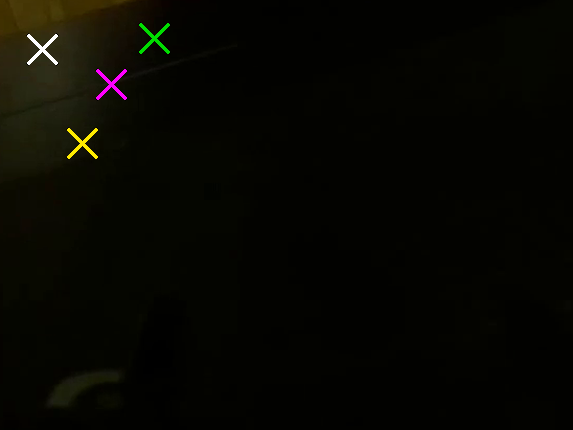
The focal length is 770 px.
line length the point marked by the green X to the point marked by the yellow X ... 21.3 centimetres
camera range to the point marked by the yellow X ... 65.2 centimetres
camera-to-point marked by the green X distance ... 82.0 centimetres
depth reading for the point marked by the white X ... 83.0 centimetres
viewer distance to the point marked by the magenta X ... 73.8 centimetres
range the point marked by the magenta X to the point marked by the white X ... 14.4 centimetres
